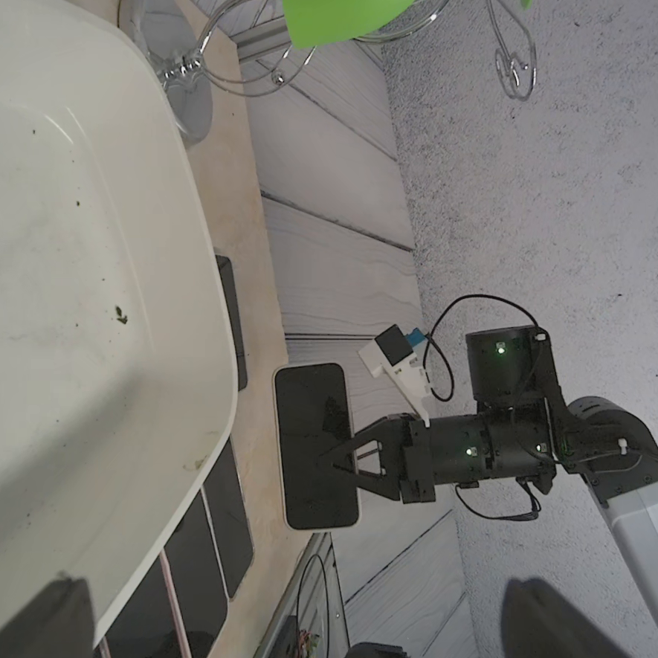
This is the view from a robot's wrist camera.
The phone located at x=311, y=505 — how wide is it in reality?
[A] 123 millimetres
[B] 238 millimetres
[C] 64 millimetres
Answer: [C] 64 millimetres
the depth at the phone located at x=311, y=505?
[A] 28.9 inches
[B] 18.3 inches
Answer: [B] 18.3 inches
